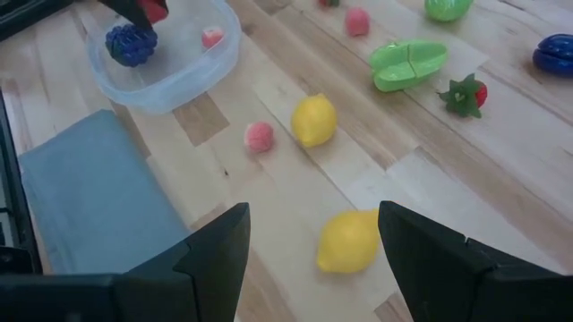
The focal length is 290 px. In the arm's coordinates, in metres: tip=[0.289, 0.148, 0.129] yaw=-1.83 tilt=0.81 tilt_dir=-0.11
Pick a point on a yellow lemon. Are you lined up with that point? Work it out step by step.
Yellow lemon: at (348, 241)
Spot straight below the gripper: (326, 254)
Offset right in the image ≈ 0.016 m
Offset up in the image ≈ 0.009 m
Image right, in the arm's axes = (cos(yaw), sin(yaw)) = (cos(-1.83), sin(-1.83)) = (-0.256, -0.967)
Image up, in the arm's axes = (-sin(yaw), cos(yaw)) = (0.967, -0.256)
Move = offset right × image right + offset up × image up = 0.016 × (-0.256, -0.967) + 0.009 × (0.967, -0.256) = (0.005, -0.018) m
Goal = tip + move = (0.289, 0.148) + (0.005, -0.018) = (0.294, 0.130) m
Length of the move = √(0.005² + (-0.018)²) = 0.019 m
Lined up (within 0.02 m)? 0.019 < 0.02, so yes
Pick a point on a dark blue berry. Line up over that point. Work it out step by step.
Dark blue berry: at (132, 44)
Spot straight below the gripper: (326, 254)
Offset right in the image ≈ -0.221 m
Offset up in the image ≈ 0.247 m
Image right, in the arm's axes = (cos(yaw), sin(yaw)) = (cos(-1.83), sin(-1.83)) = (-0.256, -0.967)
Image up, in the arm's axes = (-sin(yaw), cos(yaw)) = (0.967, -0.256)
Move = offset right × image right + offset up × image up = -0.221 × (-0.256, -0.967) + 0.247 × (0.967, -0.256) = (0.295, 0.150) m
Goal = tip + move = (0.289, 0.148) + (0.295, 0.150) = (0.584, 0.298) m
Length of the move = √(0.295² + 0.150²) = 0.331 m
Already lined up (within 0.02 m)? 0.331 ≥ 0.02, so no
